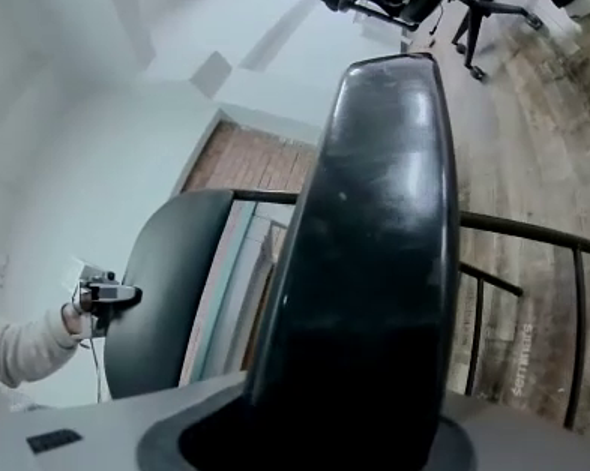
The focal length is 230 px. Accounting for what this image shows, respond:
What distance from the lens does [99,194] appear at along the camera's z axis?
1328 millimetres

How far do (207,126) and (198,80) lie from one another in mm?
356

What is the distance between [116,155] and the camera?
4.664ft

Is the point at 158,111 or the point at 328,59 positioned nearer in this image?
the point at 158,111

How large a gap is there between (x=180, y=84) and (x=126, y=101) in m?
0.628

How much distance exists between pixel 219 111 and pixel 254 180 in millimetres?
635

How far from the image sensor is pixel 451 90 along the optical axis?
1.070 metres

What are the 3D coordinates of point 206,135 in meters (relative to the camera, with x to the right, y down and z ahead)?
(-0.651, -0.742, 1.582)

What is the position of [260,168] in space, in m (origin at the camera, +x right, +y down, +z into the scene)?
(-0.248, -0.482, 1.618)

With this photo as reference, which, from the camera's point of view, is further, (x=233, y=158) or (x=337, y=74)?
(x=337, y=74)

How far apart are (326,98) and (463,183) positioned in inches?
49.08

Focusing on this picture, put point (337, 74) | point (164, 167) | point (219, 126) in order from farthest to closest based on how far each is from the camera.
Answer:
point (337, 74) → point (219, 126) → point (164, 167)

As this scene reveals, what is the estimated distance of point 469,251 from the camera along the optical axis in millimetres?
676

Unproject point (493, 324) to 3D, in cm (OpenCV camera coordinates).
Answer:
(55.4, 23.8, 47.6)

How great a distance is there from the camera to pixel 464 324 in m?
0.583

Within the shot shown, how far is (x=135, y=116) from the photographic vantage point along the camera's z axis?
153.3cm

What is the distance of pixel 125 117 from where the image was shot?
60.09 inches

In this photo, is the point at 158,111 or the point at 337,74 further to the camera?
the point at 337,74

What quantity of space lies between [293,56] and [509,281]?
259.6cm

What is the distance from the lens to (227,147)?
1.646 m

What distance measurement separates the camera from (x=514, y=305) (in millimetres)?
430

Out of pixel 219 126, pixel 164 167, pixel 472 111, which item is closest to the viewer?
pixel 472 111

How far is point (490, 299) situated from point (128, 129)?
2.327 m
